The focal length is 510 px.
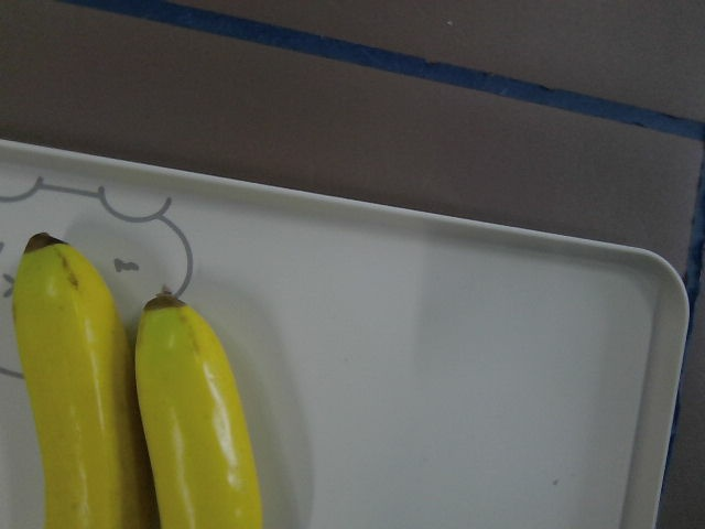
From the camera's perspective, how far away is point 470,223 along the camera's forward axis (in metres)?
0.250

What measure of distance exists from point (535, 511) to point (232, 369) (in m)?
0.172

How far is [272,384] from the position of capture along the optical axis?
0.243m

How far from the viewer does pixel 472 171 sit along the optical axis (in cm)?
25.9

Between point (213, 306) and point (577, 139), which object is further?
point (577, 139)

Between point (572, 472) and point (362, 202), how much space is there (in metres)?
0.179

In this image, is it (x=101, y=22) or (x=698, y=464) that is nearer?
(x=101, y=22)

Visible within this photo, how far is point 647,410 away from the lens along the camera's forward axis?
0.272m

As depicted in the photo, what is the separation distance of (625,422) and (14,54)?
346mm

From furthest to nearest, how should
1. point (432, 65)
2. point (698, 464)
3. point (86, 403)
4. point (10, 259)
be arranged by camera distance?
point (698, 464)
point (432, 65)
point (10, 259)
point (86, 403)

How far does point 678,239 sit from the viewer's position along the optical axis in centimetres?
27.8

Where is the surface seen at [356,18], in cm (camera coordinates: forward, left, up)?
(24.9, -0.2, 12.1)

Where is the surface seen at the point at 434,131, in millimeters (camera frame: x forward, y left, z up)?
(256, -41, 68)

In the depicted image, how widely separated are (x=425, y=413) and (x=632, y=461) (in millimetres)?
119

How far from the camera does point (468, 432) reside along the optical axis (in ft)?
0.850

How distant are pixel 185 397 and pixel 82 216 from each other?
3.76 inches

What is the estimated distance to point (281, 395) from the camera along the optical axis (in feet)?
0.801

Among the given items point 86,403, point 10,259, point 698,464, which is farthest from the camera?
point 698,464

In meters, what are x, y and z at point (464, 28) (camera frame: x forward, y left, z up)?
(0.257, -0.056, 0.120)

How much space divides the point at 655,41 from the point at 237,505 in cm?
31.0

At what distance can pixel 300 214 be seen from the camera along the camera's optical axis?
244 millimetres

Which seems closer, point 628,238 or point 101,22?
point 101,22

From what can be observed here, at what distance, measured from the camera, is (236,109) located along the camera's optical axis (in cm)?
24.0
